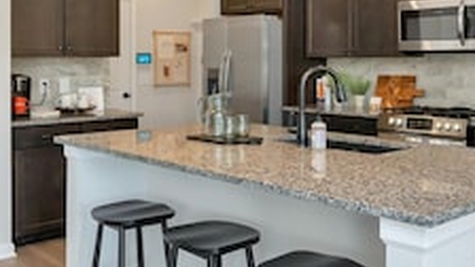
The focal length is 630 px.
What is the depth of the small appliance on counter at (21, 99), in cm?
487.9
